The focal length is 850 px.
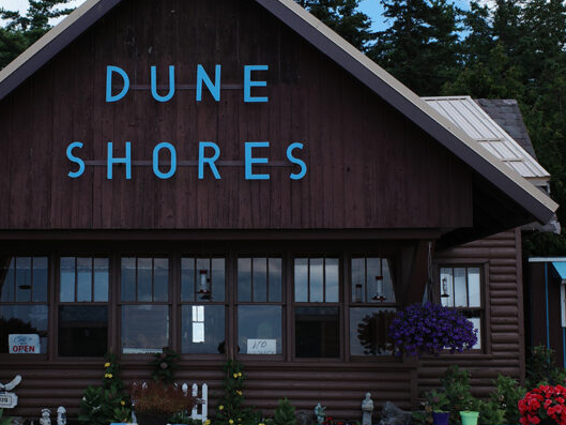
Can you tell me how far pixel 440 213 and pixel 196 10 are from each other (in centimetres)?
401

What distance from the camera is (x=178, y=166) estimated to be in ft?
34.8

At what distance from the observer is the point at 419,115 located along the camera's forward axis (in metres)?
10.5

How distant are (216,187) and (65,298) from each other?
2746mm

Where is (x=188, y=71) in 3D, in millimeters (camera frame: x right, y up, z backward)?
(-1194, 1789, -10800)

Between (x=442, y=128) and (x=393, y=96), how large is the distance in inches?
27.1

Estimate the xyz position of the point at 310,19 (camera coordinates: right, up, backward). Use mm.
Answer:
(325, 2345, -10592)

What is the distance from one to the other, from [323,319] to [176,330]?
6.67 ft

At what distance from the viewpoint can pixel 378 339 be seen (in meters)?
11.9

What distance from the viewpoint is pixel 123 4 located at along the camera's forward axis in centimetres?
1084

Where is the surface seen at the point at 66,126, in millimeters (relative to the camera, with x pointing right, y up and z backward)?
(-2703, 1078, -10502)

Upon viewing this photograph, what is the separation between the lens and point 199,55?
35.6ft

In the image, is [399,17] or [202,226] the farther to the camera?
[399,17]

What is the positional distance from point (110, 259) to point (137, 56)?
281 centimetres

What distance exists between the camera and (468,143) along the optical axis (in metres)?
10.5

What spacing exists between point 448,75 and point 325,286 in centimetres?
2472

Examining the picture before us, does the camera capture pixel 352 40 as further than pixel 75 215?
Yes

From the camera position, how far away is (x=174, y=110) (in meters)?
10.7

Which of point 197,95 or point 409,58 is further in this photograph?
point 409,58

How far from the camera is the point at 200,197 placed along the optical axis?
1059 centimetres

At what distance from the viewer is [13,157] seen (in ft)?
34.1
